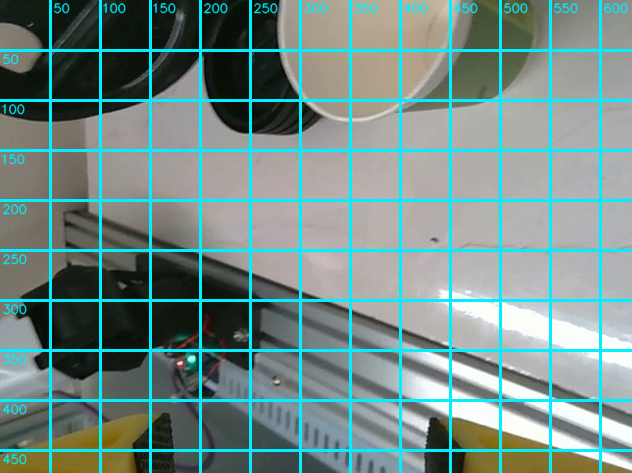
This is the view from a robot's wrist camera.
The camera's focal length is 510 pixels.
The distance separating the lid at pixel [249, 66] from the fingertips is 30.0 centimetres.
